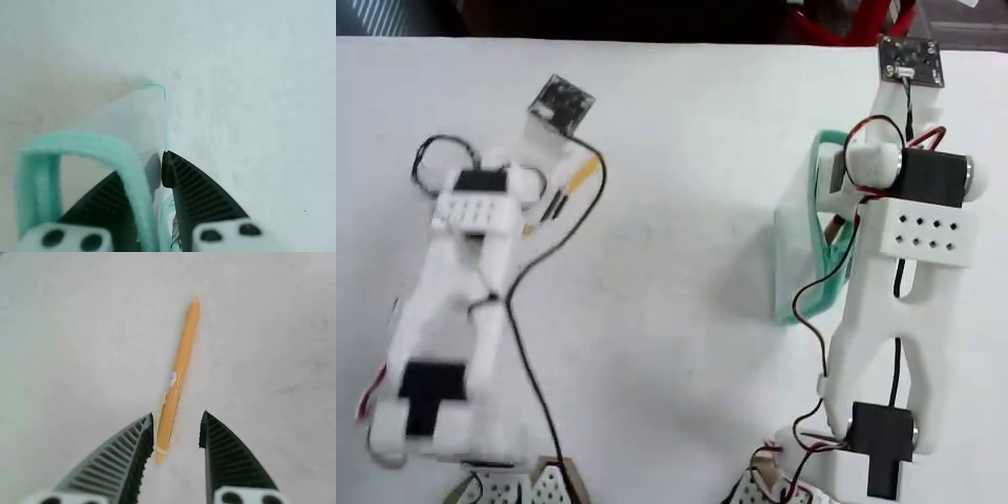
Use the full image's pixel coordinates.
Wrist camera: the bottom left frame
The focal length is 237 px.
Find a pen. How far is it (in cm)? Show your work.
Position in the image: (181, 362)
Edge pixels: (156, 462), (197, 295)
Span in pixels = sqrt((197 - 156)^2 + (462 - 295)^2) = 172 px
True span: about 15.0 cm
Depth = focal length * true span / span in pixels = 237 * 15.0 / 172 = 20.7 cm
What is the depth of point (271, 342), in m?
0.189
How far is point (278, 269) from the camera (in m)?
0.195
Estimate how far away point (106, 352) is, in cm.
22.9
